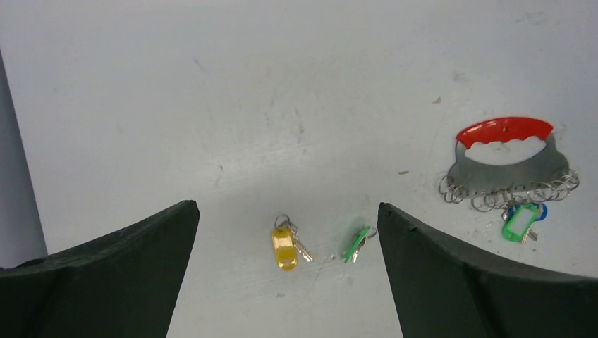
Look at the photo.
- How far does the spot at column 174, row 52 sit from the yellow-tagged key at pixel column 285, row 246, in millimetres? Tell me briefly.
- Looks like 241 mm.
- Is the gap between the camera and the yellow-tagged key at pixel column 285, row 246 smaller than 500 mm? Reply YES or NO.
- YES.
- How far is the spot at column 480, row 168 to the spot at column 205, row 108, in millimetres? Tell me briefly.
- Straight line: 319 mm.
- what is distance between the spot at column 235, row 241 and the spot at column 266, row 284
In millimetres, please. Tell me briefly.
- Approximately 58 mm.
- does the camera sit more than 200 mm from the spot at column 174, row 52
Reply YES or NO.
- YES.
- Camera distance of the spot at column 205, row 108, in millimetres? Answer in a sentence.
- The depth is 328 mm.
